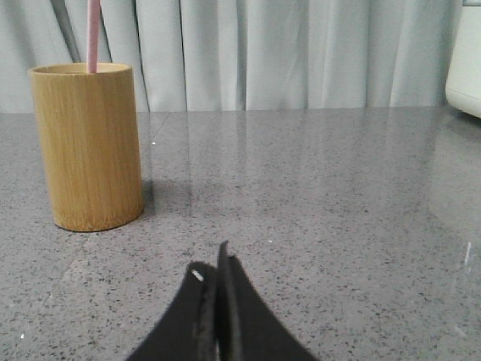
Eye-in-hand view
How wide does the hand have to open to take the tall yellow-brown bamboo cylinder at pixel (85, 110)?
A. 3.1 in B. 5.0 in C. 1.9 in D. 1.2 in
A
